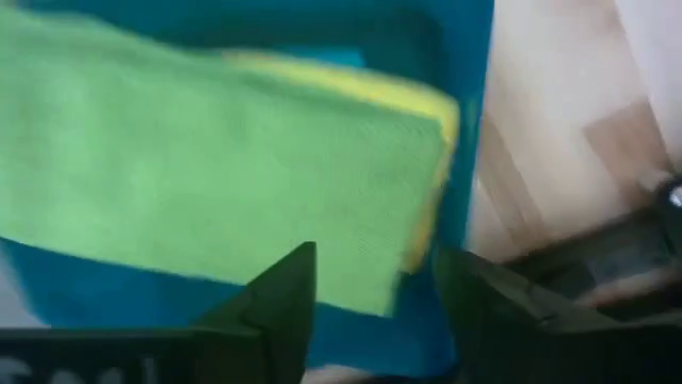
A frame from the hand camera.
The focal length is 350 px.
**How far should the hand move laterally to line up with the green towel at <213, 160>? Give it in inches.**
Left 2.9 inches

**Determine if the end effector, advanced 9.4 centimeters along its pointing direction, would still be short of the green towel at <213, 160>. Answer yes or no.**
No

